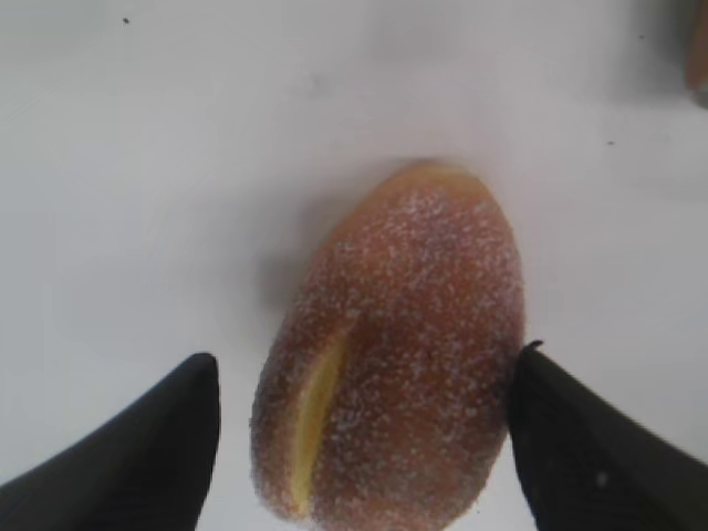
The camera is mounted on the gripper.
Operator: How far back from the lens is the surface at <690, 102>, in cm?
Robot: Seen from the camera, the surface at <690, 102> lies at a depth of 14.8 cm.
Operator: Which is more close to camera, the surface at <25, 470> or the surface at <183, 441>?
Robot: For the surface at <25, 470> versus the surface at <183, 441>, closer to the camera is the surface at <183, 441>.
Operator: How much distance separates the camera from the surface at <592, 285>, in cm?
Robot: The distance between the camera and the surface at <592, 285> comes out to 17.0 cm.
